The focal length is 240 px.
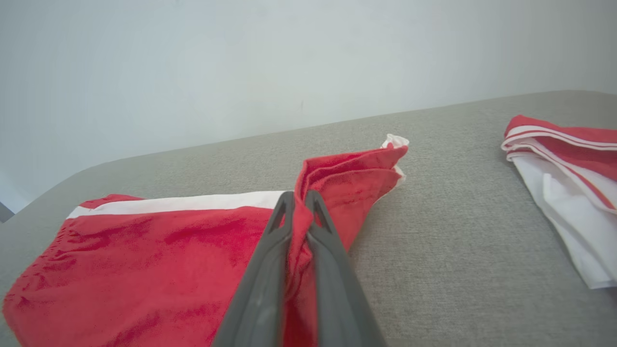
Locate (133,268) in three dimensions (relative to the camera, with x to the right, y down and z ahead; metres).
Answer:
(-0.132, 0.058, 0.172)

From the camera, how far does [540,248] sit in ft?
0.480

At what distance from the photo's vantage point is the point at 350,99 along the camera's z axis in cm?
50.9

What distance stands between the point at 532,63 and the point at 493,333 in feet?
1.797

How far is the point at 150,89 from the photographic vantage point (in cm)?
55.0

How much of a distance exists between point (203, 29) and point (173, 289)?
514 mm

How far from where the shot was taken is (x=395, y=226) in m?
0.184

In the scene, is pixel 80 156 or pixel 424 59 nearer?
pixel 424 59

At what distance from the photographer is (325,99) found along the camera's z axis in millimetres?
516

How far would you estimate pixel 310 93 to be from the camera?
512 mm

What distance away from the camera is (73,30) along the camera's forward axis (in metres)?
0.488

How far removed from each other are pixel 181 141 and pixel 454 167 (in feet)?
2.077

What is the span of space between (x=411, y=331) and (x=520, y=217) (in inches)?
4.63

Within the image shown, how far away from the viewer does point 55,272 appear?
172 mm

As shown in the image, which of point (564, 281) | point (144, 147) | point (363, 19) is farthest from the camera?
point (144, 147)

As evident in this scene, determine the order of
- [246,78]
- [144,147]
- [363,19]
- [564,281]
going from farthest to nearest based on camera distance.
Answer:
[144,147], [246,78], [363,19], [564,281]

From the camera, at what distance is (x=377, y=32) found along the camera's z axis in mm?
433

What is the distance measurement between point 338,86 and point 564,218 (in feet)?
1.437

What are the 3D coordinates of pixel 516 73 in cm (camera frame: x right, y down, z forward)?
(40.0, -22.8, 44.0)

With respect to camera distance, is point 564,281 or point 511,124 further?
point 511,124

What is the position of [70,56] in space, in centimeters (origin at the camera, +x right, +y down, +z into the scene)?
(-56.6, -31.8, 52.1)

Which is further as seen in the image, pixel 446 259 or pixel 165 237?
pixel 165 237

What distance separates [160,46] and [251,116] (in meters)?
0.236
